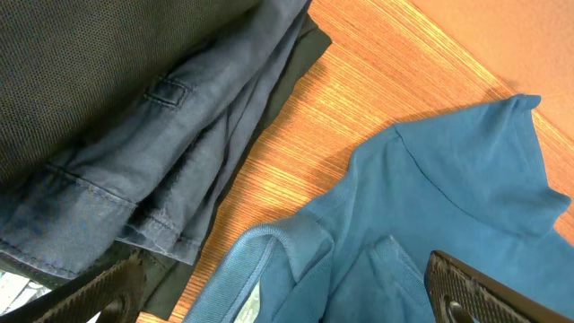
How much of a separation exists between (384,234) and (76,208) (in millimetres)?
251

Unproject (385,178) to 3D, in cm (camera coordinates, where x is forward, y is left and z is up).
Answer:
(29.0, -9.7, -1.6)

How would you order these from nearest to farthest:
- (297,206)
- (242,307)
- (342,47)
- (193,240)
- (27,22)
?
(27,22), (193,240), (242,307), (297,206), (342,47)

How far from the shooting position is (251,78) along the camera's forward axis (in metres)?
0.189

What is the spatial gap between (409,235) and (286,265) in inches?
5.30

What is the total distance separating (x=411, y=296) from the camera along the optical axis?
29.0 centimetres

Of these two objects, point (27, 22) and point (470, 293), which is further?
point (27, 22)

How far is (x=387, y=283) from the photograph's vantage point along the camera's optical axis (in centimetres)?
28.2

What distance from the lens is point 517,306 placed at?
0.198 feet

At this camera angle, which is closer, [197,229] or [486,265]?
[197,229]

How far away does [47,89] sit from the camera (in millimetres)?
103

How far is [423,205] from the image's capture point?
0.999ft

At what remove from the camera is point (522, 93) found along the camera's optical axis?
37.3cm

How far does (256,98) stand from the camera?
0.638 ft

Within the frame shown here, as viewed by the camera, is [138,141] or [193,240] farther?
[193,240]

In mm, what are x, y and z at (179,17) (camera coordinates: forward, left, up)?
(125, 47, 63)

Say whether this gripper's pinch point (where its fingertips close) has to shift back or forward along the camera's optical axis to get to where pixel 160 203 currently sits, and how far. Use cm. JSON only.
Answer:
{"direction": "forward", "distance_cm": 5.9}

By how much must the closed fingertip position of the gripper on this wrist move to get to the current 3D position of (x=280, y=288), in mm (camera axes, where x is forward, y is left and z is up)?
(150, 5, -73)

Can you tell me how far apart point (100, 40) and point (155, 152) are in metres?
0.055

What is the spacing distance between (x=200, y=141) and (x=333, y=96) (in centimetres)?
15.8

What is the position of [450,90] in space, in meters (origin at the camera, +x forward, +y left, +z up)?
(0.336, -0.190, 0.084)

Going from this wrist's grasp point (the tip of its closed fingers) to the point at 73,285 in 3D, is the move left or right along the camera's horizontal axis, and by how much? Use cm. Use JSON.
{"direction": "left", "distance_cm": 5.0}

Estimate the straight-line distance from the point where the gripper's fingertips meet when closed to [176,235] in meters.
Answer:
0.081

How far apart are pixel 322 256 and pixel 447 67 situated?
0.264 metres

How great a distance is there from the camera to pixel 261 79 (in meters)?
0.196

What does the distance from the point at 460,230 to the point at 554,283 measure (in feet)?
0.582

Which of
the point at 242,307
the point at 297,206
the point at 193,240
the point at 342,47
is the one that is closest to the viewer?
the point at 193,240
